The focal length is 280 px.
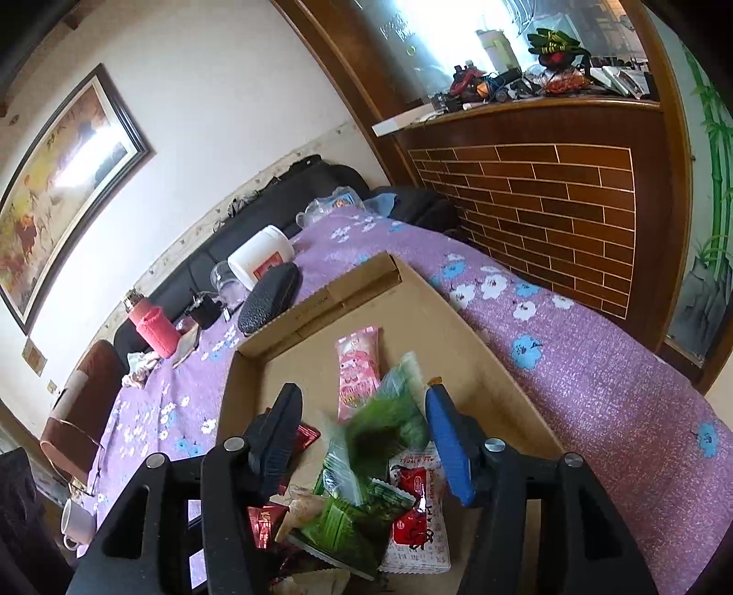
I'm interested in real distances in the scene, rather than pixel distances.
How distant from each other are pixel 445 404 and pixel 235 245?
1531 mm

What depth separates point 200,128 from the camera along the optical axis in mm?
1194

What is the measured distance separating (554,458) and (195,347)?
578 millimetres

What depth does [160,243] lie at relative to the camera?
1387mm

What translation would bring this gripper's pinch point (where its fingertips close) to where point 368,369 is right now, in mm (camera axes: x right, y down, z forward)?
(3, 2, 73)

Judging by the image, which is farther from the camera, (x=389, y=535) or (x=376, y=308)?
(x=376, y=308)

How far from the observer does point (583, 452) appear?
0.098 metres

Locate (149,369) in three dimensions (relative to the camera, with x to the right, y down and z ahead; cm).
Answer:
(-53.9, 13.5, 55.7)

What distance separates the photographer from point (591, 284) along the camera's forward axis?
643mm

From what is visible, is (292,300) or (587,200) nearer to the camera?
(292,300)

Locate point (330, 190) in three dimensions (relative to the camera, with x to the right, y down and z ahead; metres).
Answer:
(-0.169, -0.674, 1.401)

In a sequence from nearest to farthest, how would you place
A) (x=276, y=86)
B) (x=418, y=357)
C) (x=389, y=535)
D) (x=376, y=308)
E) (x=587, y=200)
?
(x=389, y=535), (x=418, y=357), (x=376, y=308), (x=587, y=200), (x=276, y=86)

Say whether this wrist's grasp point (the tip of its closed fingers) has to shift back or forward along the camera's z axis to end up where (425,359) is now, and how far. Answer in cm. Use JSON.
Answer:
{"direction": "forward", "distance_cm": 7.9}

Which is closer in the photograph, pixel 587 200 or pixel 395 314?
pixel 395 314

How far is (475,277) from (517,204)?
0.708 meters

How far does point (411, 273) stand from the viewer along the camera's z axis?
0.807 ft

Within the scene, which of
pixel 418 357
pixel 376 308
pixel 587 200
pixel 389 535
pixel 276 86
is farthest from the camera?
pixel 276 86

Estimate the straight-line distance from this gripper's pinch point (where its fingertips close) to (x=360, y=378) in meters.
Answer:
0.071

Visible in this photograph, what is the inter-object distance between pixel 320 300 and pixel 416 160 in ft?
3.640

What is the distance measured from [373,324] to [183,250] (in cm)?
168.9

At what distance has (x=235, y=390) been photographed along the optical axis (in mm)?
259

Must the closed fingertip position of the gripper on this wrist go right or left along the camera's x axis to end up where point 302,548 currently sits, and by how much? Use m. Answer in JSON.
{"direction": "left", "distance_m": 0.033}

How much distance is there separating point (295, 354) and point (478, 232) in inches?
38.73

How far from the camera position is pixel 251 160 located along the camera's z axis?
1.409m

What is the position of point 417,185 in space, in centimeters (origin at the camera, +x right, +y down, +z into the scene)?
(28.3, -66.7, 130.4)

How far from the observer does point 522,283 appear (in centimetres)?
19.4

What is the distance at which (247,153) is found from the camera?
4.524 ft
